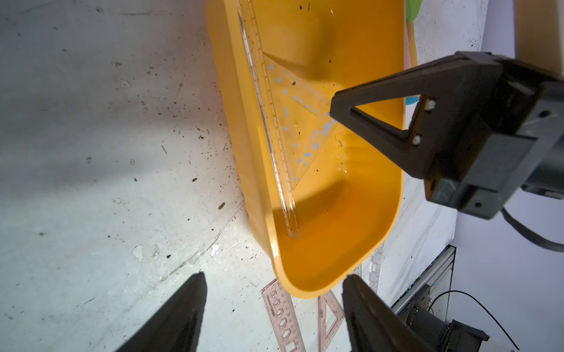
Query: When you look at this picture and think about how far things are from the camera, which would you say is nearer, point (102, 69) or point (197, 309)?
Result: Point (197, 309).
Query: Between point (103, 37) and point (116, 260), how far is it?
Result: It's about 13.2 cm.
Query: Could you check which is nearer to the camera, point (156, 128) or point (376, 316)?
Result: That's point (376, 316).
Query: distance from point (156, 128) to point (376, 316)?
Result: ~15.6 cm
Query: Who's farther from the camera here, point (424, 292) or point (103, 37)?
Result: Looks like point (424, 292).
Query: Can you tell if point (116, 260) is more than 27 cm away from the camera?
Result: no
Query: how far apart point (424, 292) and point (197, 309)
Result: About 61.4 cm apart.
